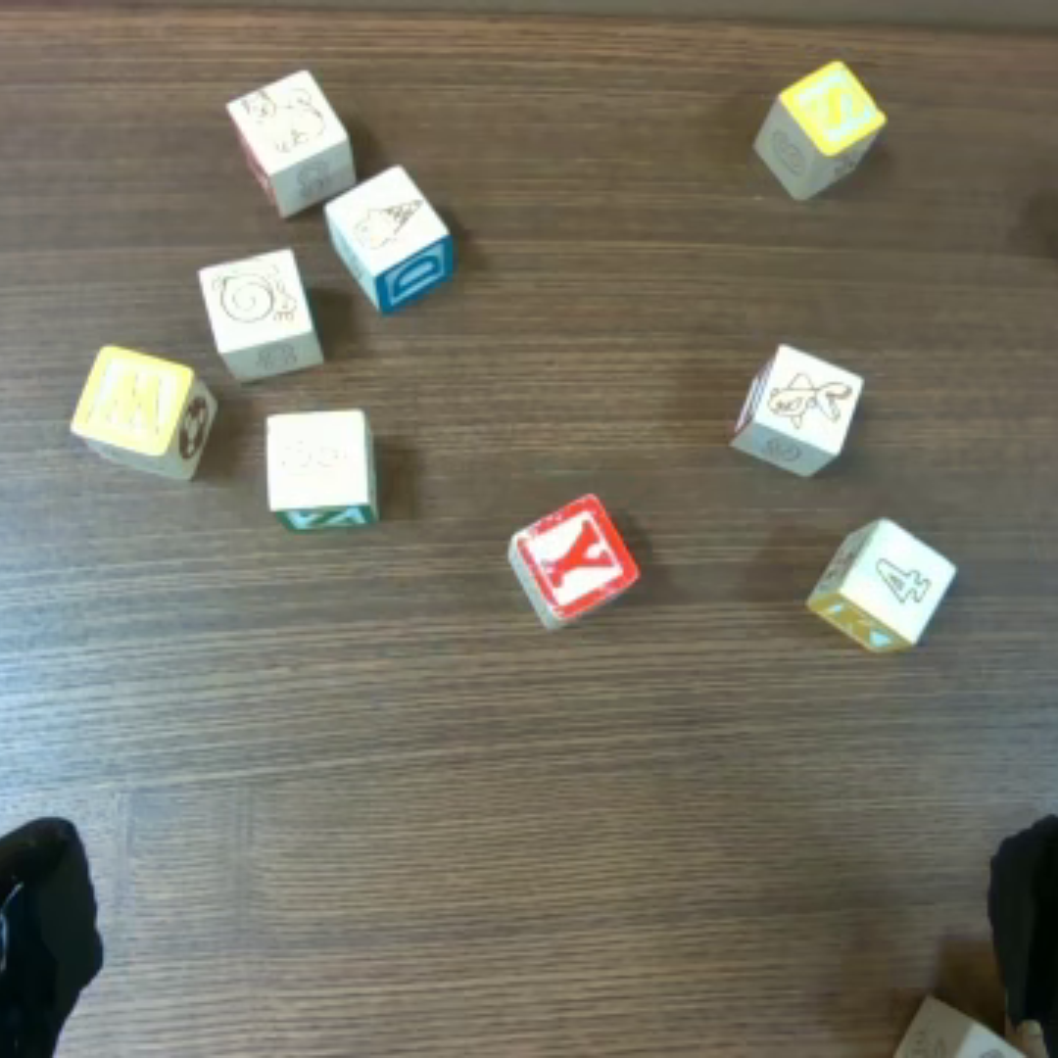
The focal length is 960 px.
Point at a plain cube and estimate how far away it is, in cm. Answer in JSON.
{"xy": [392, 239], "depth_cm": 30.9}
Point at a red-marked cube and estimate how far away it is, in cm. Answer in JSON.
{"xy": [568, 553], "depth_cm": 29.1}
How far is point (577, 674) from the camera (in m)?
0.314
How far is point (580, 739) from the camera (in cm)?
30.9
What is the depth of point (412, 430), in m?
0.327
